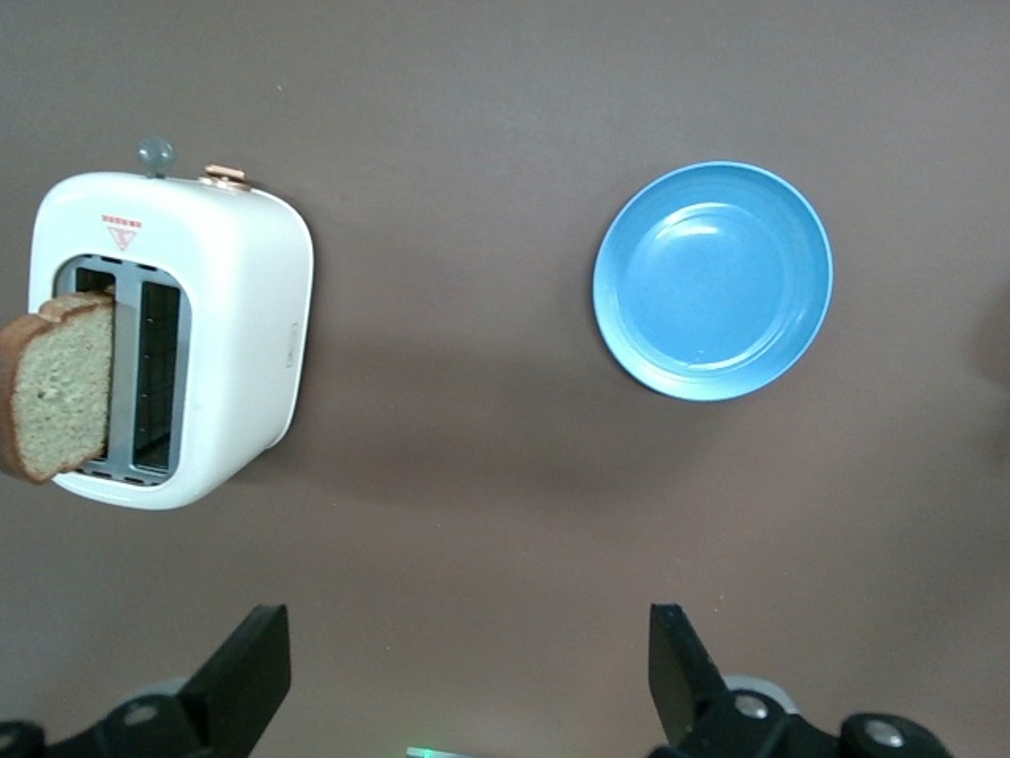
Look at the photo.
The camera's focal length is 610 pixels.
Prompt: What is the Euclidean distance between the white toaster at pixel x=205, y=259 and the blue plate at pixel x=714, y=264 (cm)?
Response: Somewhere around 39.4 cm.

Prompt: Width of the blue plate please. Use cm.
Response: Close to 19.8 cm.

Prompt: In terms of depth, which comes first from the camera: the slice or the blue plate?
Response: The slice sits closer.

